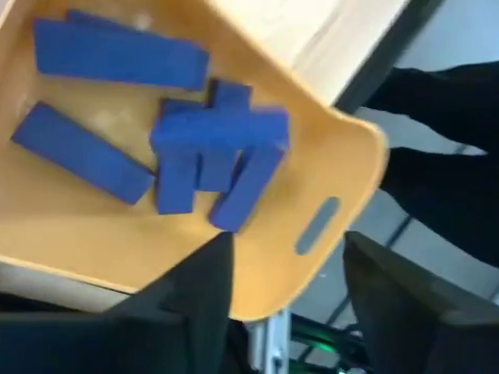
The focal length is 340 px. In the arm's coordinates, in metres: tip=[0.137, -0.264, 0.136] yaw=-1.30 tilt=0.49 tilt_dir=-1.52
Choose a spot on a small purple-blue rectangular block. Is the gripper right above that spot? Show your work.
Small purple-blue rectangular block: pixel (179, 162)
Spot straight below the gripper: (183, 142)
Error right in the picture ≈ -0.003 m
Error up in the picture ≈ -0.014 m
Picture right, in the arm's axes = (cos(yaw), sin(yaw)) = (cos(-1.30), sin(-1.30)) = (0.267, -0.964)
Picture up, in the arm's axes = (-sin(yaw), cos(yaw)) = (0.964, 0.267)
Move = error right × picture right + error up × picture up = -0.003 × (0.267, -0.964) + (-0.014) × (0.964, 0.267) = (-0.014, -0.001) m
New position = tip + move = (0.137, -0.264) + (-0.014, -0.001) = (0.123, -0.265) m
Distance to move = √((-0.014)² + (-0.001)²) = 0.014 m
Lined up (within 0.02 m)? 0.014 < 0.02, so yes
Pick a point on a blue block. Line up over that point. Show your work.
Blue block: pixel (49, 134)
Spot straight below the gripper: (183, 142)
Error right in the picture ≈ -0.071 m
Error up in the picture ≈ 0.014 m
Picture right, in the arm's axes = (cos(yaw), sin(yaw)) = (cos(-1.30), sin(-1.30)) = (0.267, -0.964)
Picture up, in the arm's axes = (-sin(yaw), cos(yaw)) = (0.964, 0.267)
Move = error right × picture right + error up × picture up = -0.071 × (0.267, -0.964) + 0.014 × (0.964, 0.267) = (-0.005, 0.072) m
New position = tip + move = (0.137, -0.264) + (-0.005, 0.072) = (0.132, -0.192) m
Distance to move = √((-0.005)² + 0.072²) = 0.072 m
Lined up before moving (within 0.02 m)? 0.072 ≥ 0.02, so no
